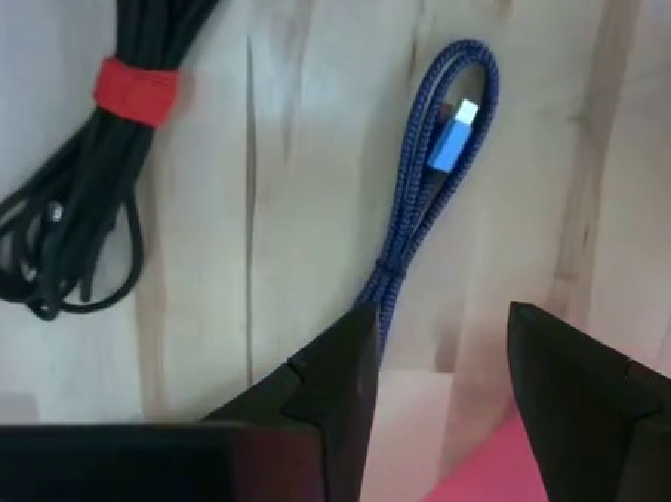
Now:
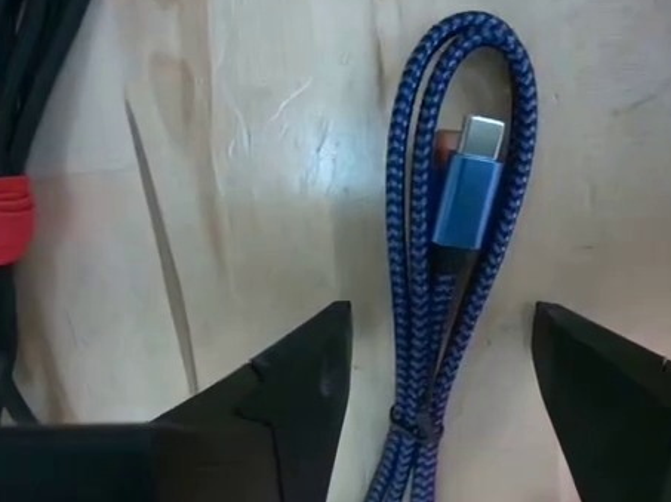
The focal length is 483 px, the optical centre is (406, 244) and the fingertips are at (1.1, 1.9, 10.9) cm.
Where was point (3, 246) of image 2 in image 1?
[157, 114]
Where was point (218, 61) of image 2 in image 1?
[315, 26]
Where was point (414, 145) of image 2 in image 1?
[428, 108]
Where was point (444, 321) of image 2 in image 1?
[421, 210]
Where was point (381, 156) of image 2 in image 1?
[402, 106]
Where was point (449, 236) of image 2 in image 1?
[436, 163]
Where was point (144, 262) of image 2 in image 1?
[235, 140]
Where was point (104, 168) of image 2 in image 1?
[222, 75]
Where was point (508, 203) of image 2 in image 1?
[470, 152]
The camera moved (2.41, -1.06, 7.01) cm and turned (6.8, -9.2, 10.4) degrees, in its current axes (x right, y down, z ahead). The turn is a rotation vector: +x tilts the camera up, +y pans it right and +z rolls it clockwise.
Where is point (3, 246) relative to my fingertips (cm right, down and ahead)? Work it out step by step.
In image 1: (157, 114)
Lens distortion: small
With the camera's turn undone = (157, 114) rotated by (-6.8, 9.2, -10.4) degrees = (239, 216)
Shift in x = 239 - 3 = 236 px
Pixels from centre = 239 - 406 = -167 px
Depth = (focal length * move right - pixels from centre * move ahead) / shift = (483 * 2.41 - (-167) * 7.01) / 236 = (1164.03 - (-1170.67)) / 236 = 2334.7 / 236 = 9.9 cm
Right of the camera ≈ -8.4 cm
Down from the camera ≈ 0.0 cm
Offset = (right, down, depth) - fingertips = (-8.4, 0.0, 9.9) - (1.1, 1.9, 10.9) = (-9.5, -1.9, -1.0) cm
Would closing now pinch that exact spot? no
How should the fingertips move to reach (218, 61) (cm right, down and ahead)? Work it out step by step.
In image 1: (315, 26)
Lens distortion: small
With the camera's turn undone = (315, 26) rotated by (-6.8, 9.2, -10.4) degrees = (365, 107)
Shift in x = 365 - 218 = 147 px
Pixels from centre = 365 - 406 = -41 px
Depth = (focal length * move right - pixels from centre * move ahead) / shift = (483 * 2.41 - (-41) * 7.01) / 147 = (1164.03 - (-287.41)) / 147 = 1451.44 / 147 = 9.9 cm
Right of the camera = (x - centre x) * depth / focal length = (218 - 406) * 9.9 / 483 = -3.9 cm
Down from the camera = (y - centre y) * depth / focal length = (61 - 244) * 9.9 / 483 = -3.8 cm
Offset = (right, down, depth) - fingertips = (-3.9, -3.8, 9.9) - (1.1, 1.9, 10.9) = (-5.0, -5.7, -1.0) cm
Would closing now pinch that exact spot? no
